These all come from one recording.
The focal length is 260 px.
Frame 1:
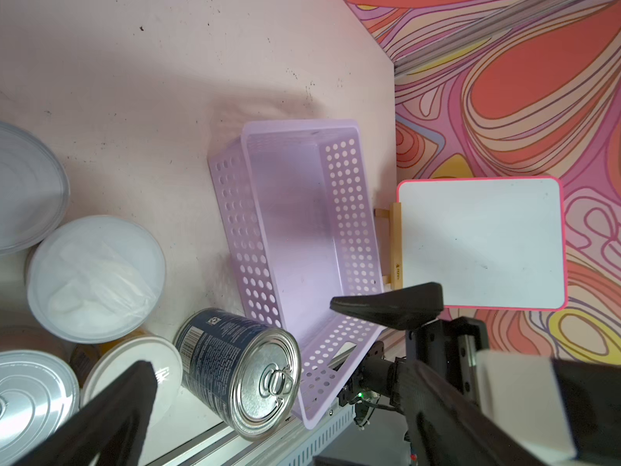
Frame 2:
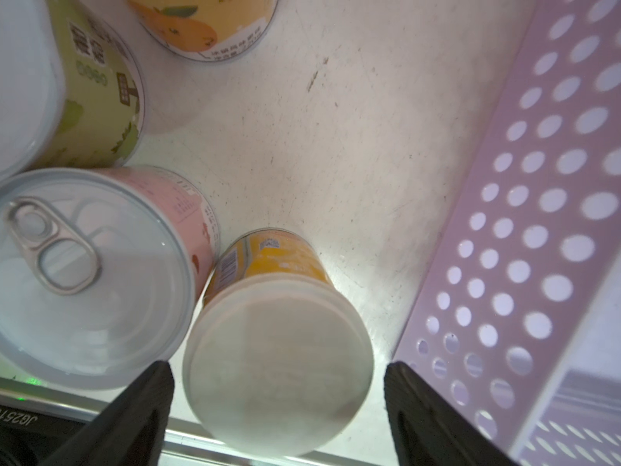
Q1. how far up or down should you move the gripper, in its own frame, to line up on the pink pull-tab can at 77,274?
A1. That's 3.6 centimeters up, gripper frame.

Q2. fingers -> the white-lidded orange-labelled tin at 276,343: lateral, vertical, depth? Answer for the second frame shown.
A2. The white-lidded orange-labelled tin at 276,343 is 0.0 centimeters to the right, 1.8 centimeters up and 0.2 centimeters back.

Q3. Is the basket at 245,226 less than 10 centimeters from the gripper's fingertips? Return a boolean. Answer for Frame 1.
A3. false

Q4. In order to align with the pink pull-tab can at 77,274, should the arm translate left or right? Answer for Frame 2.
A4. It's left for the pink pull-tab can at 77,274.

